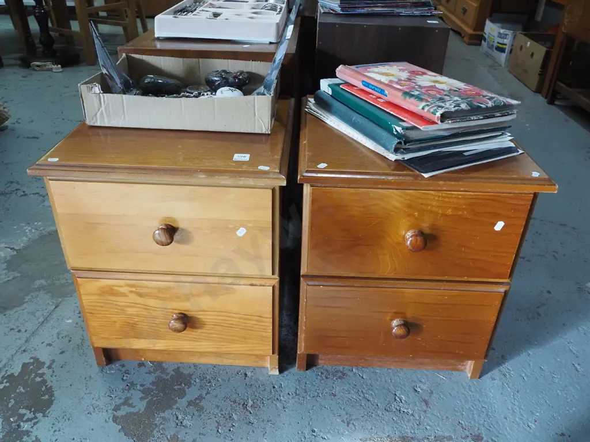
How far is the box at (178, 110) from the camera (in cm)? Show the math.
Endpoints: (79, 88), (276, 99)
True span ≈ 44.0 cm
Apparent span = √((276 - 79)² + (99 - 88)²) = 197 px
Focal length ≈ 480 px
Distance from the camera = focal length · true span / apparent span = 480 · 44.0 / 197 = 107.2 cm
